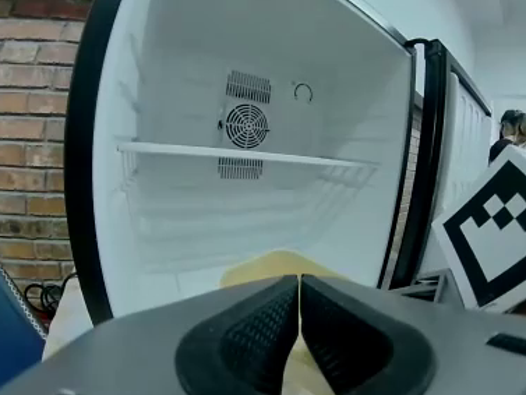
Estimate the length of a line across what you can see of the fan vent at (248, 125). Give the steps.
Actual span ≈ 8.4 cm
Edge pixels: (227, 136), (266, 116)
Span in pixels = √((266 - 227)² + (136 - 116)²) = 44 px
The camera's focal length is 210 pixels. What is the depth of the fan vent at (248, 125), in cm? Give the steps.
Depth = focal length × actual span / span in pixels = 210 × 8.4 / 44 = 40.1 cm
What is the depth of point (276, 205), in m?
0.45
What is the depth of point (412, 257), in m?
0.32
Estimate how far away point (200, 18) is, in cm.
24.6
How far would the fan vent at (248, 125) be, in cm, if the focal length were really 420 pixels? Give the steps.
Depth = focal length × actual span / span in pixels = 420 × 8.4 / 44 = 80.2 cm
